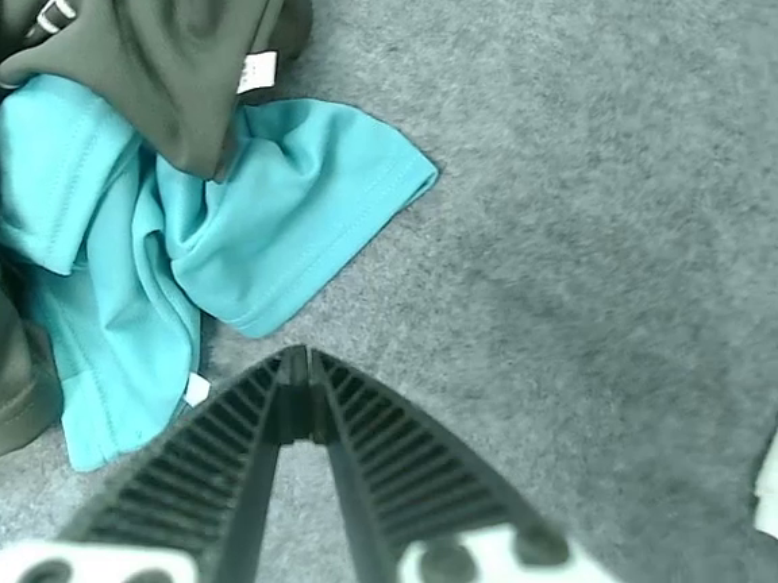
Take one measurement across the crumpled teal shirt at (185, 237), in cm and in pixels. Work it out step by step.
True size ≈ 12.7 cm
Edge pixels: (45, 77), (268, 332)
Apparent size = √((268 − 45)² + (332 − 77)²) = 339 px
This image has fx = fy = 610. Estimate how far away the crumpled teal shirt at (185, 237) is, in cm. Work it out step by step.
Distance = focal length × true size / apparent size = 610 × 12.7 / 339 = 22.9 cm
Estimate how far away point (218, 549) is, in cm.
7.8
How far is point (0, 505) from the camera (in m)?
0.259
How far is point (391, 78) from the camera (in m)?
0.276
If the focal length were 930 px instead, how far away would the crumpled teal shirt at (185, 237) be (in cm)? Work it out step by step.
Distance = focal length × true size / apparent size = 930 × 12.7 / 339 = 34.8 cm
